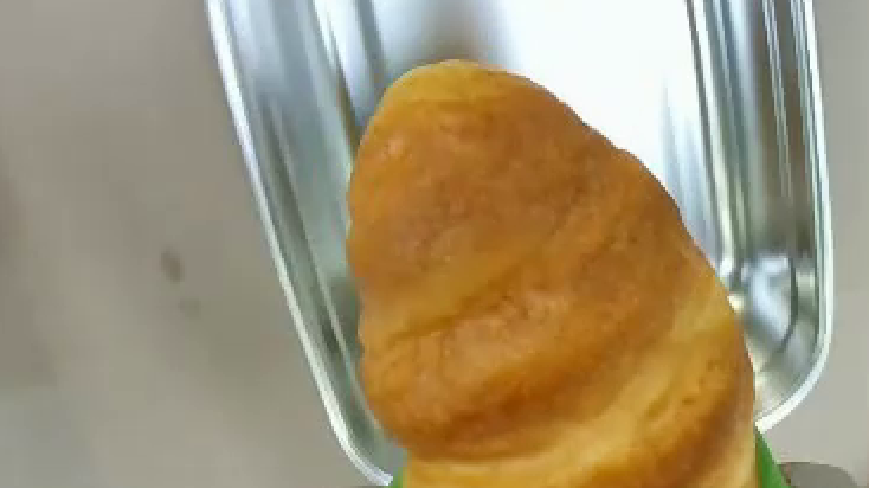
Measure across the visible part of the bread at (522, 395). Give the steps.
Physical size ≈ 4.8 cm
Opposite edges: (373, 411), (750, 372)
Size in the image = √((750 - 373)² + (411 - 372)²) = 379 px
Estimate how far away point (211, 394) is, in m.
0.258
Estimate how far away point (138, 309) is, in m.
0.246
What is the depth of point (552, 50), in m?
0.228
